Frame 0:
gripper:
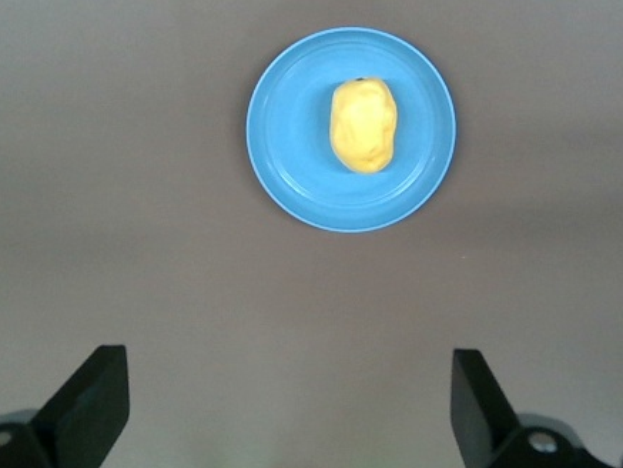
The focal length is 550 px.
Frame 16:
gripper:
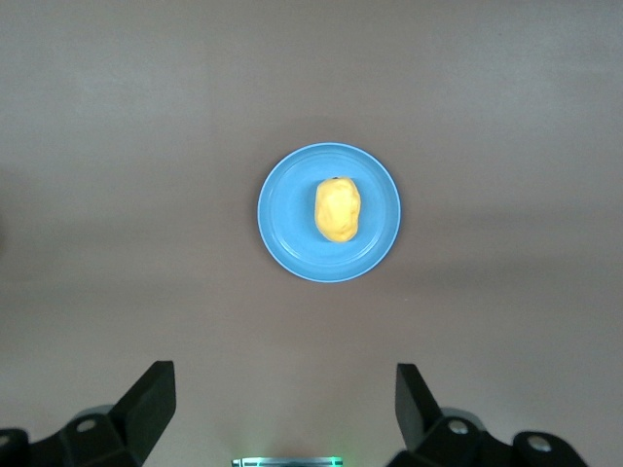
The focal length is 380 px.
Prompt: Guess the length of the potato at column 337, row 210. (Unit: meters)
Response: ~0.086 meters

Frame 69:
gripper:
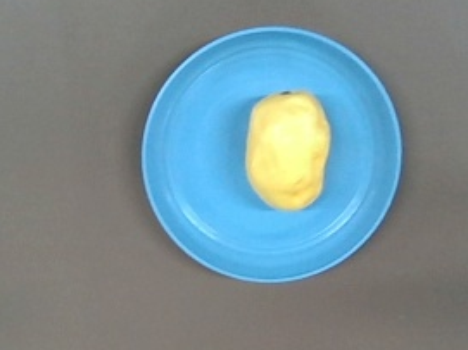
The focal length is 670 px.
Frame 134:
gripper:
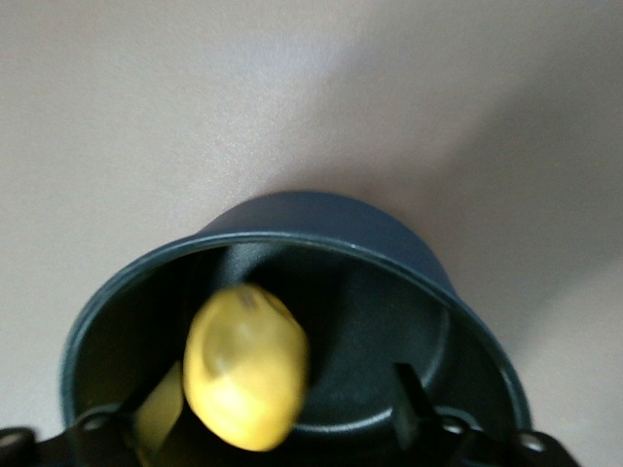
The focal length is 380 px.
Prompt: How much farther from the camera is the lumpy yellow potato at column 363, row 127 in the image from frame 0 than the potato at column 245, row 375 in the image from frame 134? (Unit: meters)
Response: 0.334 meters

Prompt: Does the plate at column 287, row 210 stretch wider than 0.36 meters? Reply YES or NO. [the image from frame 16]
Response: NO

